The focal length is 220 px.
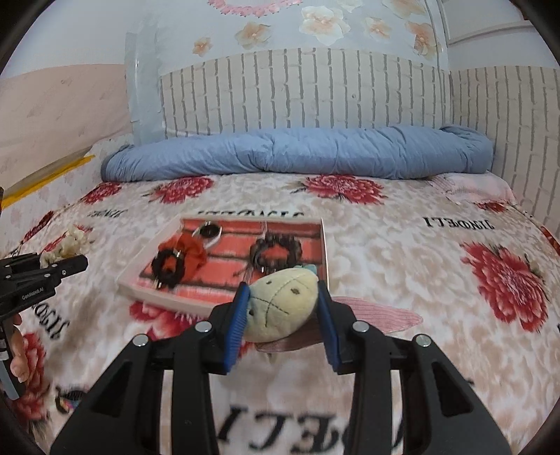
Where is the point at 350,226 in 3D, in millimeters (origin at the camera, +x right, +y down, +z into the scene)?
(147, -6, 440)

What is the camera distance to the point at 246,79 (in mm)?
988

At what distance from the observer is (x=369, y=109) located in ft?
3.24

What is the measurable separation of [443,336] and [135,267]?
496mm

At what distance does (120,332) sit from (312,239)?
380 millimetres

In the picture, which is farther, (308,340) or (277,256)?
(277,256)

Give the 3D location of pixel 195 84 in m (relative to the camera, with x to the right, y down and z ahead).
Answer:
(-0.515, -0.881, 1.015)

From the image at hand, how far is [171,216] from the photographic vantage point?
1.763 feet

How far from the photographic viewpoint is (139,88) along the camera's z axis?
39.29 inches

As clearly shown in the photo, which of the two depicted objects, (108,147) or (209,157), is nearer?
(209,157)

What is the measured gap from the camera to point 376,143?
734 mm

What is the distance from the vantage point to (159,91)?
1.03 m

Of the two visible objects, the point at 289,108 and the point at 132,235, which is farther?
the point at 289,108

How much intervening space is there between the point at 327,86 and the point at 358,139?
46.3 centimetres

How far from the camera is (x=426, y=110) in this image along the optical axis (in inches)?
35.71

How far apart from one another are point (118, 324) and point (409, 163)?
0.94 metres

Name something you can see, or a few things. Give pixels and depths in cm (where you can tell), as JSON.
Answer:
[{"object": "black ring tie", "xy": [168, 268]}, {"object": "red scrunchie", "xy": [189, 249], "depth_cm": 34.0}, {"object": "tray", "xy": [165, 298], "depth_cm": 25.1}]

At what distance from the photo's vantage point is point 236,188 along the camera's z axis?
27.24 inches
